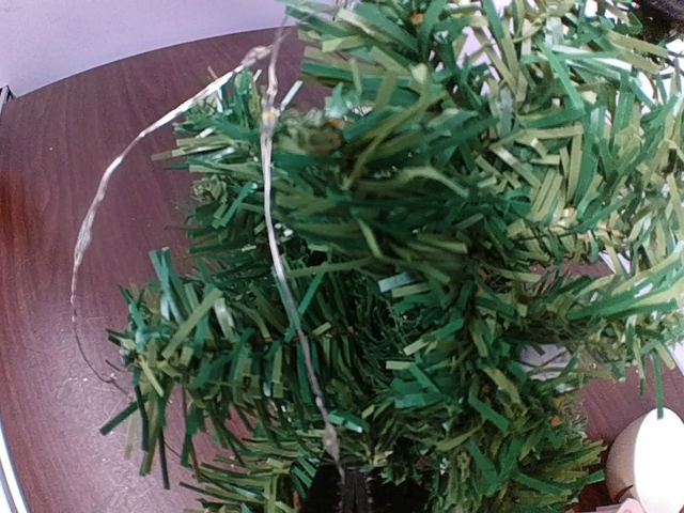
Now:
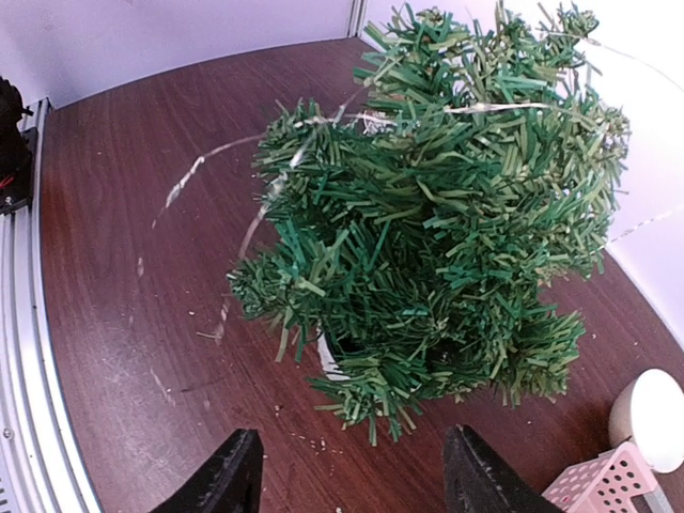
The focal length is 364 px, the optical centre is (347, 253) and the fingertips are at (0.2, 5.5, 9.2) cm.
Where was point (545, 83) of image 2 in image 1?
[628, 68]
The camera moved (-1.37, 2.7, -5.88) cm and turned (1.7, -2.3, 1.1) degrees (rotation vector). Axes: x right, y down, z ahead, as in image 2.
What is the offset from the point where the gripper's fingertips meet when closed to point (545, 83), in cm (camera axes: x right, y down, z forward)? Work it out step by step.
Same point in image 1: (628, 68)
Lens distortion: too large to triangulate
Depth ≈ 10.6 cm
Right of the camera ≈ 7.1 cm
Down from the camera ≈ -6.0 cm
From the fingertips = (right, down, depth) - fingertips = (7.1, -6.0, 10.6) - (0.2, 5.5, 9.2) = (6.9, -11.5, 1.4) cm
Between the fingers? no
